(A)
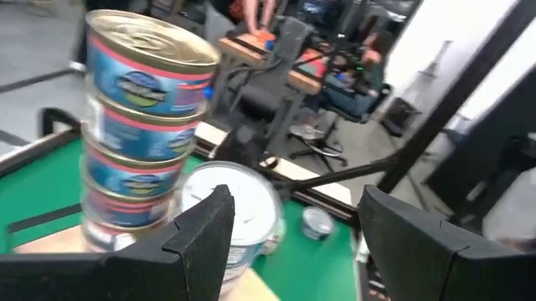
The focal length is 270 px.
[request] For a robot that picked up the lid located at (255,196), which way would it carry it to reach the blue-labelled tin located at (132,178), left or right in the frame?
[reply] Left.
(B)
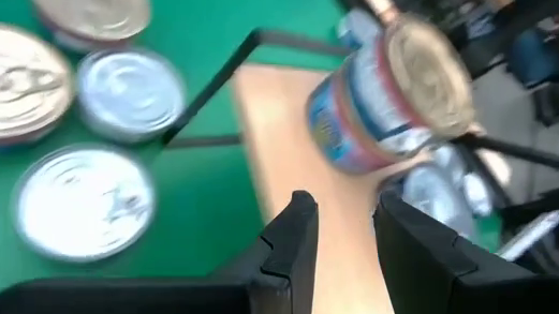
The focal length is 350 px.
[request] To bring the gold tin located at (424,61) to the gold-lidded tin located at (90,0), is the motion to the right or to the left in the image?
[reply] Left.
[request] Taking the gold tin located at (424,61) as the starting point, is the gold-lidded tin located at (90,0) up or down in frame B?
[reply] Up.
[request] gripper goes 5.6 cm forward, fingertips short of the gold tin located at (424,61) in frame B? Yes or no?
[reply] Yes.
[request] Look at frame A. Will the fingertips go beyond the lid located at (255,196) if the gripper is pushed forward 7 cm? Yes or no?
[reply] No.
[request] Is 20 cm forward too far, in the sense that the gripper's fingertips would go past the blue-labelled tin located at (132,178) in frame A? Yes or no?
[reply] Yes.
